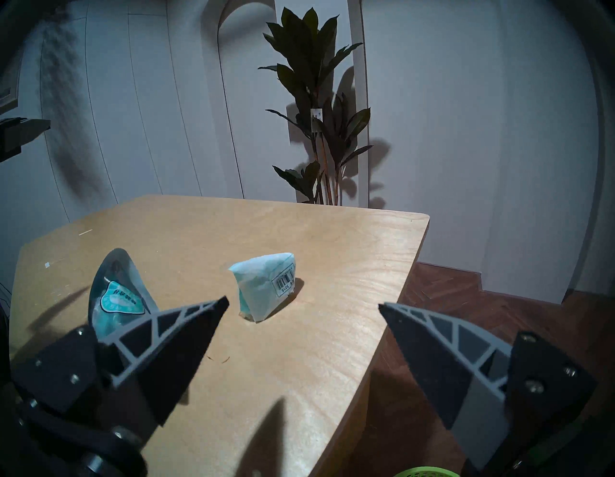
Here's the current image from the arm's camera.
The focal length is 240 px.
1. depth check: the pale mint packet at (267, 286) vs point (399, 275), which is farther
point (399, 275)
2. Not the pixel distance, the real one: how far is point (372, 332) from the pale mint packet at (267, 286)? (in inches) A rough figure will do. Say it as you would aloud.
four inches
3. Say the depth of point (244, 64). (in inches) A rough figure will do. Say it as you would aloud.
sixty-nine inches
